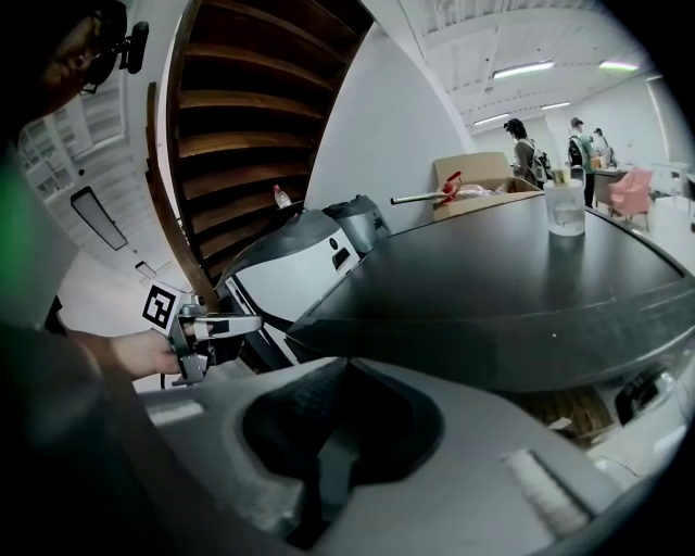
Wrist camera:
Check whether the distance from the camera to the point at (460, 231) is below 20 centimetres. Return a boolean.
False

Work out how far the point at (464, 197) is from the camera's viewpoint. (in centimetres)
Approximately 63.6 centimetres.

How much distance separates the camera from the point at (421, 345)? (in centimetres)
Approximately 14.3 centimetres.

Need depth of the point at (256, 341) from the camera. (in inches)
Approximately 29.2 inches.

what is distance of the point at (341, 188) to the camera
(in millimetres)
Approximately 1569 millimetres.

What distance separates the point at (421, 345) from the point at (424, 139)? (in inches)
Approximately 62.5 inches.

